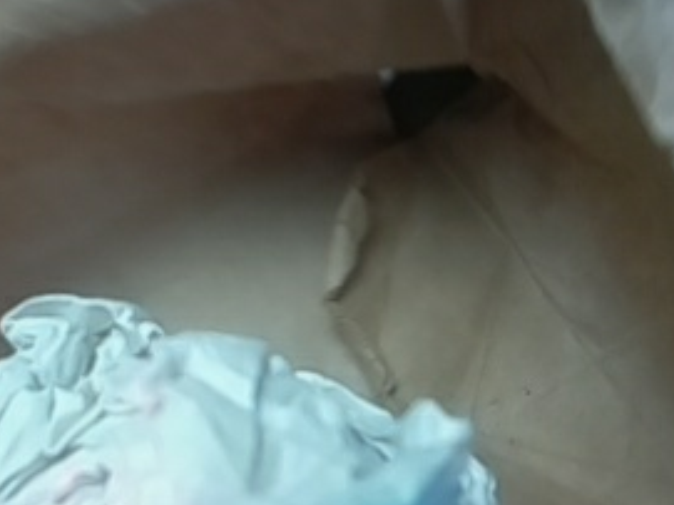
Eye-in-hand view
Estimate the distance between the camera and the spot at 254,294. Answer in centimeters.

22.1 cm

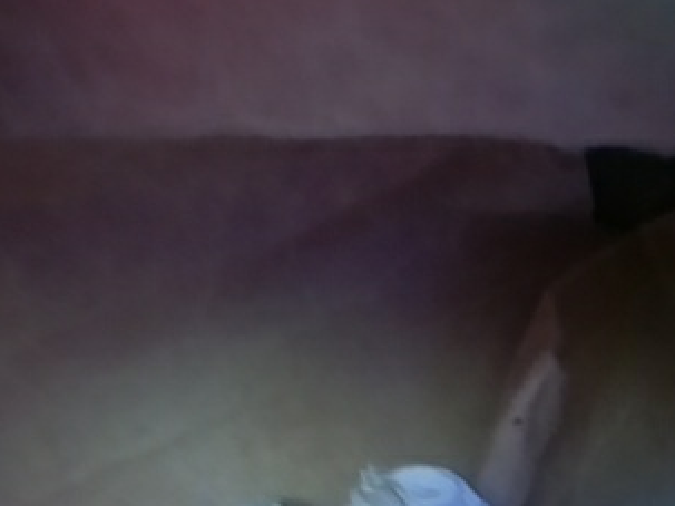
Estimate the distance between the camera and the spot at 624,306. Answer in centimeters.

11.2 cm

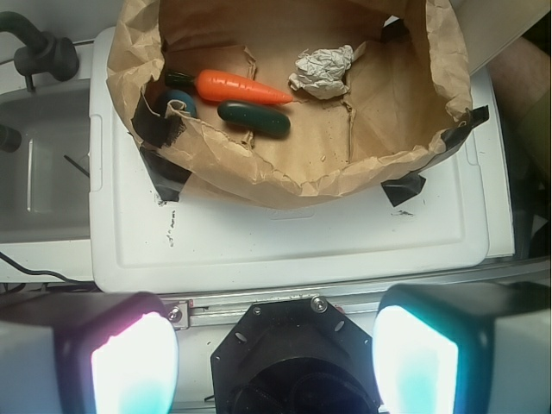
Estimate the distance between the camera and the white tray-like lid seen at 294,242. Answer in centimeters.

28.9 cm

